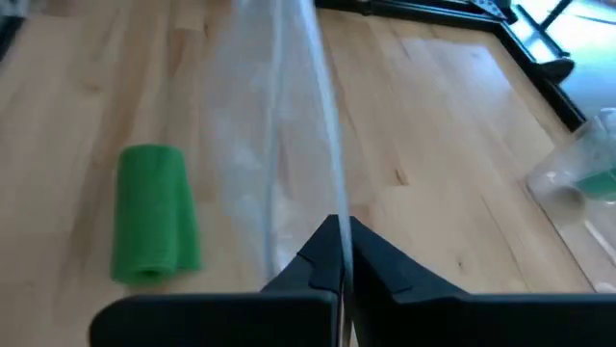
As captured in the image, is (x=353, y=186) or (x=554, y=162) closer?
(x=353, y=186)

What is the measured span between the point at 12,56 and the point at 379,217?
0.406 metres

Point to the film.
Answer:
(152, 212)

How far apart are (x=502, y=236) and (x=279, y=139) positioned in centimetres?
25.8

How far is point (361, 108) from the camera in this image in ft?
1.282

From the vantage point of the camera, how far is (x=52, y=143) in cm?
27.2

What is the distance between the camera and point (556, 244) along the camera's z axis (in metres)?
0.338

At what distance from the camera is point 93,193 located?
25.5 cm

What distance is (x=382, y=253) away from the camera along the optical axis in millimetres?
75

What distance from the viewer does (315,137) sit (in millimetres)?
348

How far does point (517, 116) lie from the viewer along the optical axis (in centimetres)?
46.1

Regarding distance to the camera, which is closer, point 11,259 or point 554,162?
point 11,259

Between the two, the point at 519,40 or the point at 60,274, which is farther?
the point at 519,40

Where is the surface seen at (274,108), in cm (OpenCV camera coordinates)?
(-4.4, -7.6, 35.8)

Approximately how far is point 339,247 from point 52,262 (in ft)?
0.797

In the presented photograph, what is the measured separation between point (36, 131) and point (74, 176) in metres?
0.063

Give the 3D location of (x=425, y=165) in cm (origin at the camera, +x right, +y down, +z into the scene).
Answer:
(13.0, -1.1, 36.1)

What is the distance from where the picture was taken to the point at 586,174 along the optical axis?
1.133ft

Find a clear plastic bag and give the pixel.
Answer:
(279, 145)
